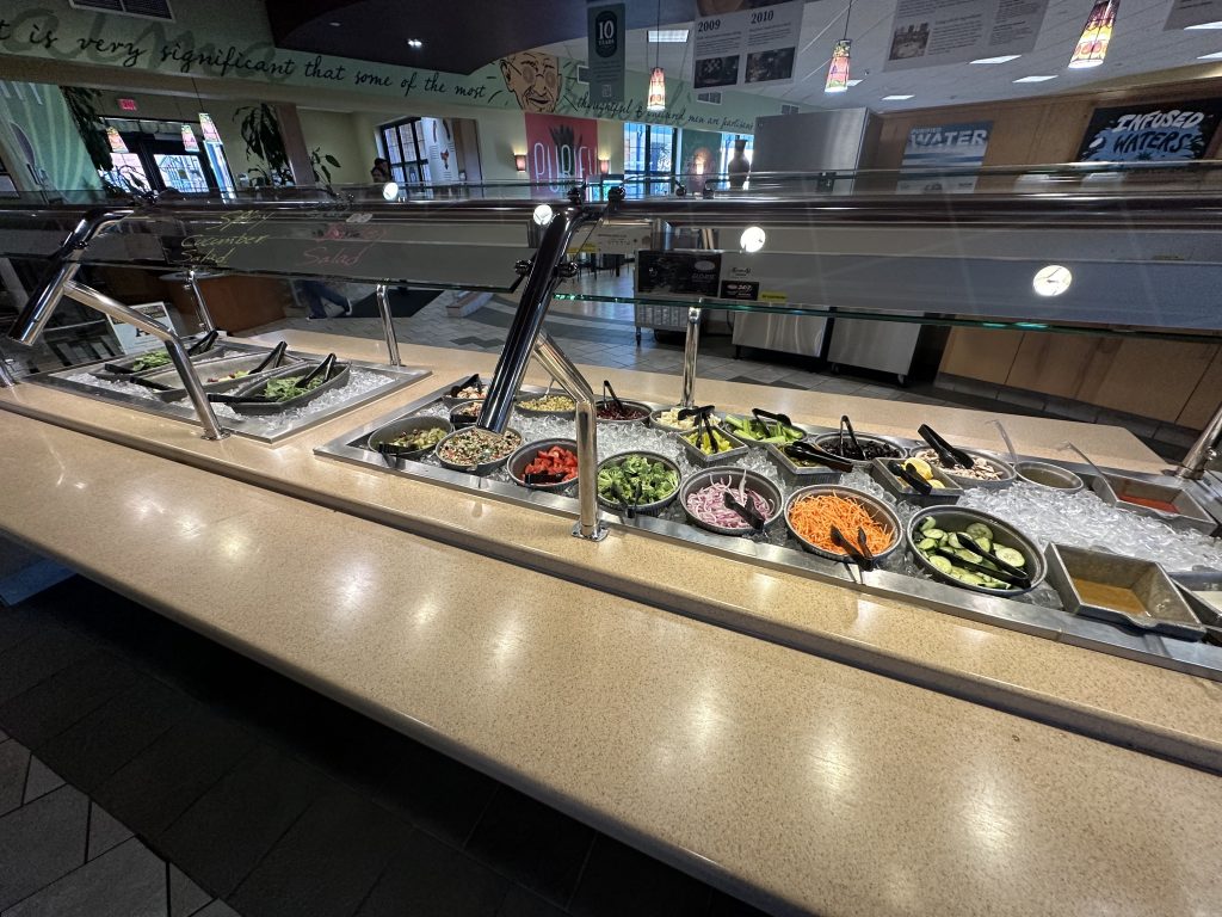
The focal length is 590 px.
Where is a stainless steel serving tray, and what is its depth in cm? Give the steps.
Position in the image: (229, 420)
Edges: (23, 380), (423, 376)
Span in pixels = sqrt((423 - 23)^2 + (380 - 376)^2) = 400 px
Physical span: about 97.3 cm
Depth = focal length * physical span / span in pixels = 590 * 97.3 / 400 = 143.5 cm
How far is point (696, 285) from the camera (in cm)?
80.6
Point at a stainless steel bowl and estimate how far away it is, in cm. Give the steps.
Position in the image: (1000, 539)
Edges: (908, 523), (1048, 567)
Span in pixels = sqrt((1048 - 908)^2 + (567 - 523)^2) = 147 px
Physical span: about 23.3 cm
Depth = focal length * physical span / span in pixels = 590 * 23.3 / 147 = 93.5 cm
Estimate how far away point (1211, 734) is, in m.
0.690
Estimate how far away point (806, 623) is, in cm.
81.9
